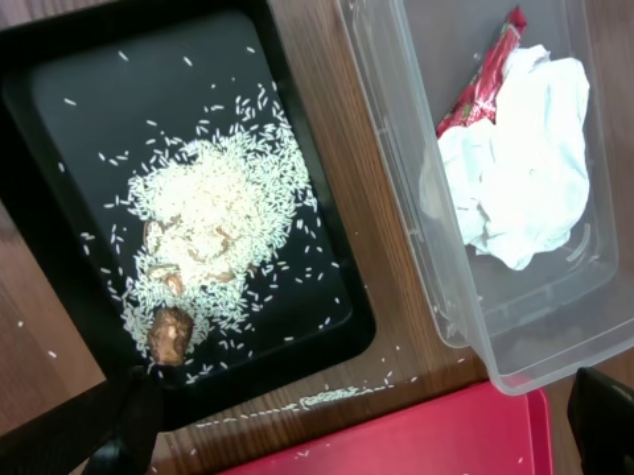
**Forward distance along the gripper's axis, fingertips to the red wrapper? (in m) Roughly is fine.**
0.25m

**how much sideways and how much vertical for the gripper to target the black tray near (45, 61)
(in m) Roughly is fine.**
Left 0.20m and up 0.06m

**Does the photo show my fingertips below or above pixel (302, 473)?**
Above

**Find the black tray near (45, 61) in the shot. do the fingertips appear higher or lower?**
Lower

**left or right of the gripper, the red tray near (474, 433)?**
Right

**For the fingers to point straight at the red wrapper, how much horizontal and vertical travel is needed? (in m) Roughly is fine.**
Right 0.08m and up 0.02m

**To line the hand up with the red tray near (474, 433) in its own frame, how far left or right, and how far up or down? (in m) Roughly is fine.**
Right 0.11m and down 0.29m

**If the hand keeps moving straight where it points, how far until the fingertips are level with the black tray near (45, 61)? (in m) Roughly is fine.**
0.22m

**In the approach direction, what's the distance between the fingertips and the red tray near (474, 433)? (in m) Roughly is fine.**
0.22m

